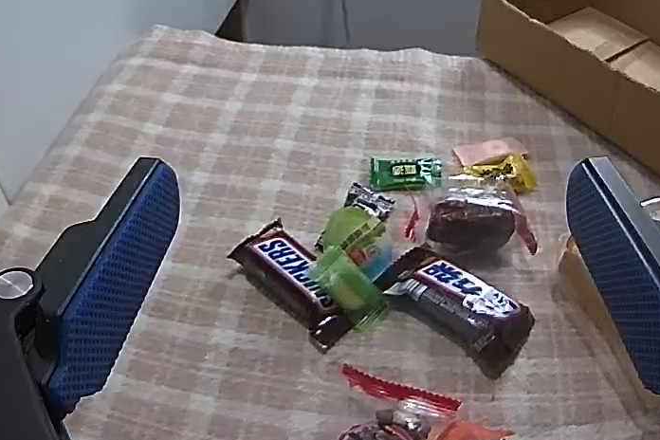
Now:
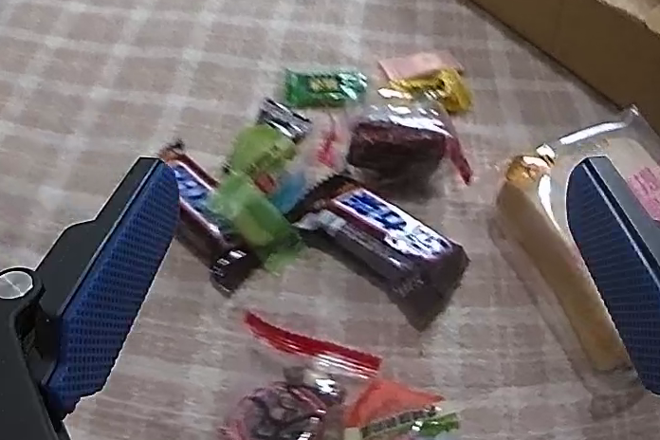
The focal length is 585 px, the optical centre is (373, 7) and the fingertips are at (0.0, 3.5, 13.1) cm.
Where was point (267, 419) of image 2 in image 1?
out of view
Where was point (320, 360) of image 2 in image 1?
[407, 403]
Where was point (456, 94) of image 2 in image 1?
[522, 176]
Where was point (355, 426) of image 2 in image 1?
out of view
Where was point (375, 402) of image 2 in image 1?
[454, 438]
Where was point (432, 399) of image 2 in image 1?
[504, 434]
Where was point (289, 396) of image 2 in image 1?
[382, 432]
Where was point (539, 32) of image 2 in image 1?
[596, 118]
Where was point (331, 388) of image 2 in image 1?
[416, 425]
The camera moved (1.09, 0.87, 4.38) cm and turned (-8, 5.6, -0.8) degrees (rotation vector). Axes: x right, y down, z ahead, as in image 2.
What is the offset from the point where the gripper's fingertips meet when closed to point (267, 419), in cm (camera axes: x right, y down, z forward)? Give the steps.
Same point in image 1: out of view, so can't triangulate
Depth by eye ~ 15.9 cm
Right of the camera ~ -3.6 cm
Down from the camera ~ 13.9 cm
Offset = (right, down, depth) - fingertips = (-3.6, 13.9, 15.9) - (0.0, 3.5, 13.1) = (-3.6, 10.4, 2.8) cm
Between the fingers? no
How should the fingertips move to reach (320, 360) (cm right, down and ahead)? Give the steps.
Same point in image 1: (407, 403)
Lens distortion: too large to triangulate
Depth by eye ~ 19.3 cm
Right of the camera ~ -2.0 cm
Down from the camera ~ 13.5 cm
Offset = (right, down, depth) - fingertips = (-2.0, 13.5, 19.3) - (0.0, 3.5, 13.1) = (-2.0, 10.0, 6.2) cm
Between the fingers? no
